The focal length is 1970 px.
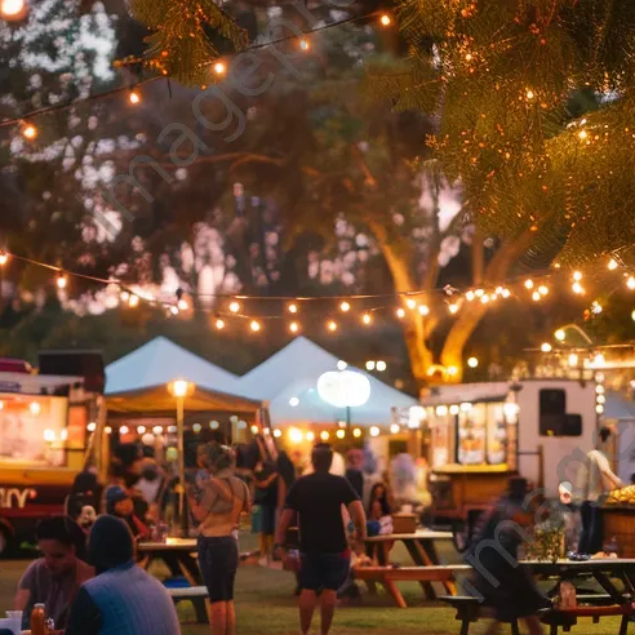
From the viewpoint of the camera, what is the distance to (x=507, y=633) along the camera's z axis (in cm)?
1767

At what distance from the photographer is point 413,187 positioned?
39683mm

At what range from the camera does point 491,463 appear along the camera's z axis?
32.3 metres

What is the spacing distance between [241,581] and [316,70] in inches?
621

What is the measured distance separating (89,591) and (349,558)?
8.92 meters

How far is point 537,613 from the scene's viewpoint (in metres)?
12.6

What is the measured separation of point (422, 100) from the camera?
27.3ft

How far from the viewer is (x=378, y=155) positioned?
129ft

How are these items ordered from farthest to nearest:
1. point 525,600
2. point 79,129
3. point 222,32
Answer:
point 79,129, point 525,600, point 222,32

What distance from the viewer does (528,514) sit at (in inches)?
523

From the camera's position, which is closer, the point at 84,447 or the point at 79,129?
the point at 84,447

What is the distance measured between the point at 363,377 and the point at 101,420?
19.3ft

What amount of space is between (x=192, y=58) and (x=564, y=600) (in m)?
9.19

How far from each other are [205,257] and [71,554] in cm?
5291

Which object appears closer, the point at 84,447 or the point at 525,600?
the point at 525,600

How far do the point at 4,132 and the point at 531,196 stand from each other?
93.6 ft

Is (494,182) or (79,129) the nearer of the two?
(494,182)

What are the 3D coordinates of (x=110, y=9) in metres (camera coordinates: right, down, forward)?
(-3.56, -5.30, 34.20)

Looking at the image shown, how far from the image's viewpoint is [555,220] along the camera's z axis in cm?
886

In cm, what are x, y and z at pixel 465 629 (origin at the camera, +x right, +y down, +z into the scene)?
(123, 259, 1631)

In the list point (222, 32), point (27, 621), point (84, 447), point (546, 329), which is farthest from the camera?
point (546, 329)

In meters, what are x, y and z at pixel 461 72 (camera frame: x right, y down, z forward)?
(0.60, -1.02, 8.22)

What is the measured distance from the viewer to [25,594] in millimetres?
10478
